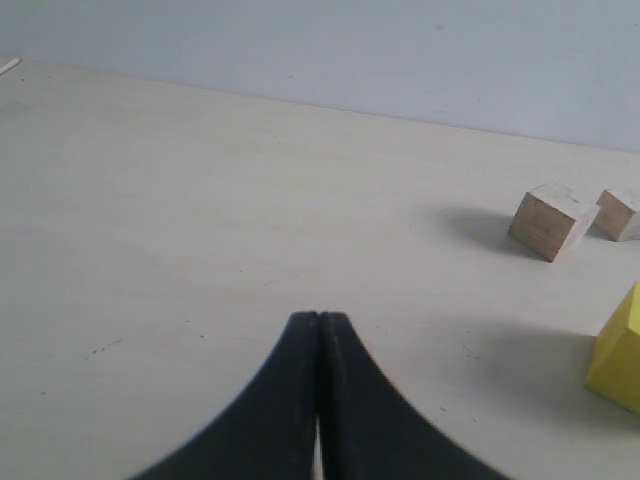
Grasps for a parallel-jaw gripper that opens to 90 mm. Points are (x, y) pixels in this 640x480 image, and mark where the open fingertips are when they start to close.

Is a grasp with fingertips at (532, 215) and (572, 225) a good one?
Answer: No

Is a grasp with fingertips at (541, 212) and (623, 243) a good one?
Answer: No

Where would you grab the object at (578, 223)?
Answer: [[508, 209], [594, 238]]

